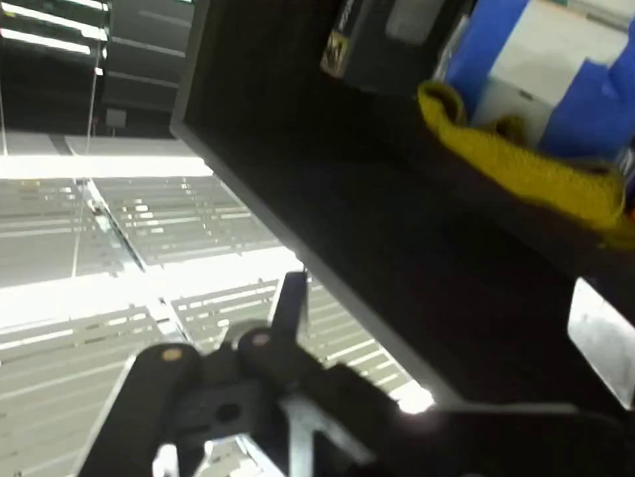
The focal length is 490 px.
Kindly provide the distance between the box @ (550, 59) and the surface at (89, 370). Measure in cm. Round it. 365 centimetres
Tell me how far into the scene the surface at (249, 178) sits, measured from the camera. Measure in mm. 580 millimetres
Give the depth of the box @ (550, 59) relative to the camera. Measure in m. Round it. 0.39 metres
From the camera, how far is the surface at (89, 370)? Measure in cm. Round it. 342 centimetres
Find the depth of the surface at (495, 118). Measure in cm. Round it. 44 centimetres
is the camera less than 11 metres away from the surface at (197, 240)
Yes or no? Yes
